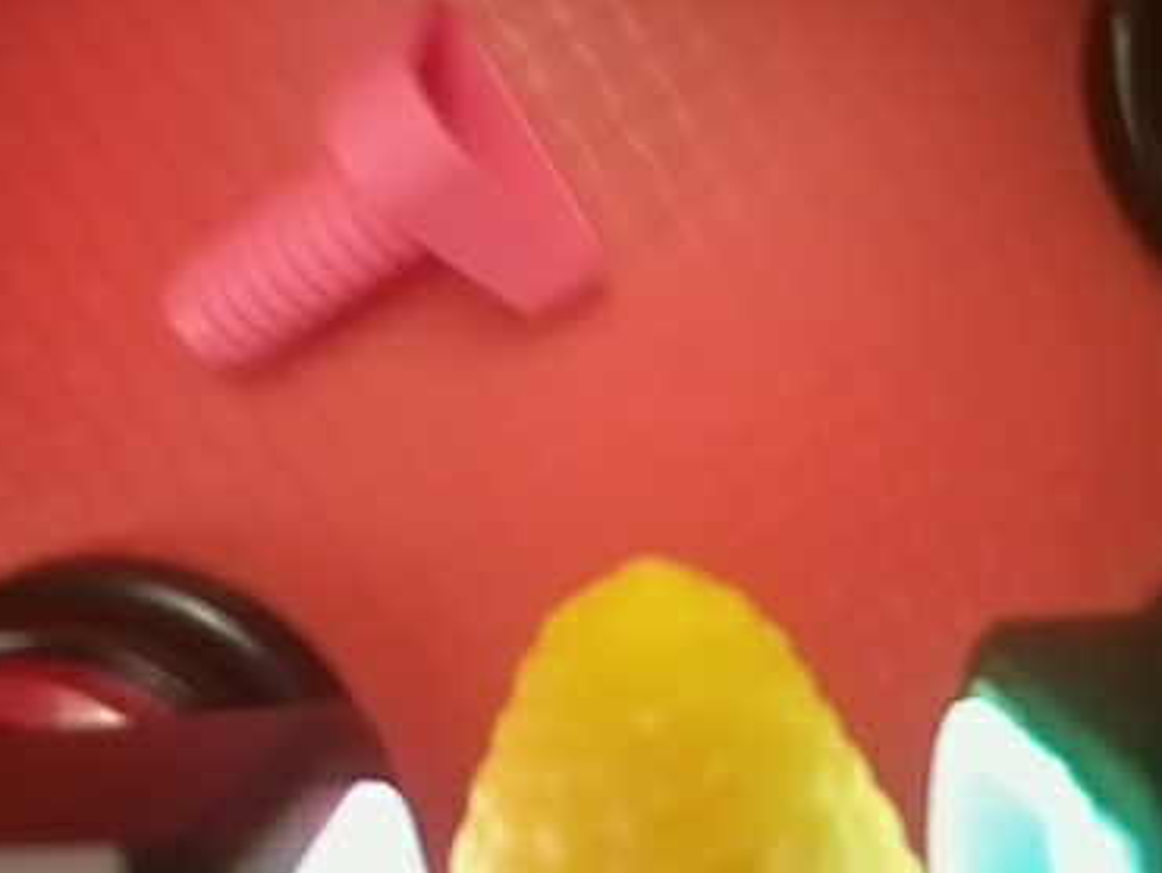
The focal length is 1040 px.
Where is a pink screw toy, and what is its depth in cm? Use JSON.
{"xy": [438, 174], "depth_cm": 12.3}
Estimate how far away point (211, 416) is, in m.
0.163
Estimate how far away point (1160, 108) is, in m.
0.154
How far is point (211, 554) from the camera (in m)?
0.165
